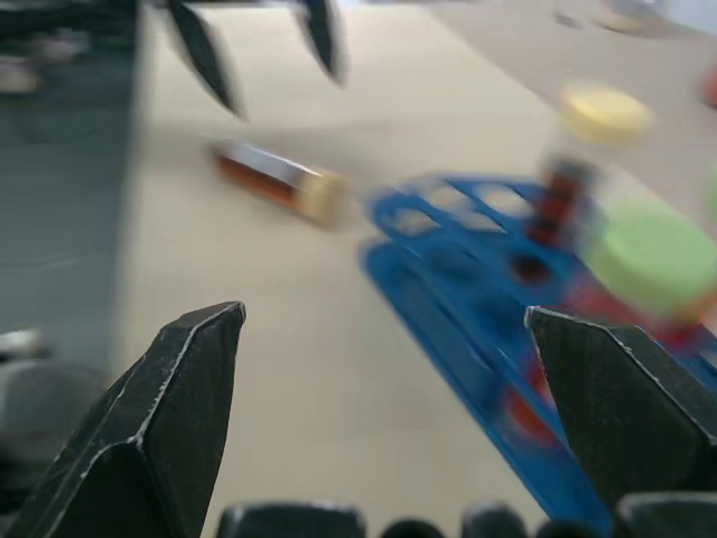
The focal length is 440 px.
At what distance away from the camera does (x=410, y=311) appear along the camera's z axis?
0.779 feet

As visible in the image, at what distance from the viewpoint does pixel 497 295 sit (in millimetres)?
209

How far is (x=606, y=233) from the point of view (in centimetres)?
12.7

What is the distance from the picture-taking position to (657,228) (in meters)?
0.128

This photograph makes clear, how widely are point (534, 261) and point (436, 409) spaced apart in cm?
9.0

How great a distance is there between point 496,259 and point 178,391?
191 mm

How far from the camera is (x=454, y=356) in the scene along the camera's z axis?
0.210 m

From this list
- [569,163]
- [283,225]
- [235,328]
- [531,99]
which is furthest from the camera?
[531,99]

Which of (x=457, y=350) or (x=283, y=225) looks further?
(x=283, y=225)

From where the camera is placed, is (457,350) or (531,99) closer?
(457,350)

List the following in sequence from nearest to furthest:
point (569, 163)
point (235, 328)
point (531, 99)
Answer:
1. point (235, 328)
2. point (569, 163)
3. point (531, 99)

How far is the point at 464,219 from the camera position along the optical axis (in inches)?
10.12

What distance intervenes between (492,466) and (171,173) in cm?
28.2

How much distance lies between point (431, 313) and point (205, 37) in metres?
0.191

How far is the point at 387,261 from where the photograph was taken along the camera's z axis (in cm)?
25.9

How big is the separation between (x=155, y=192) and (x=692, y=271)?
0.996 ft

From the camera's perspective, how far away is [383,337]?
0.237 metres

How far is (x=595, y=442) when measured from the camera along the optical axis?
78mm

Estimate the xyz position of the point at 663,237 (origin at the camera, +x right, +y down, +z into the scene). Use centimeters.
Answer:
(8.8, -0.9, 12.5)

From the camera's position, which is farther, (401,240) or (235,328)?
(401,240)

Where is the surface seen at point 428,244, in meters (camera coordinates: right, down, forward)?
(0.039, -0.013, 0.235)

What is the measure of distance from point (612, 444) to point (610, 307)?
65 millimetres

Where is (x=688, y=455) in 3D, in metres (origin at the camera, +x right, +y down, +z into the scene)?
(0.045, 0.025, 0.059)
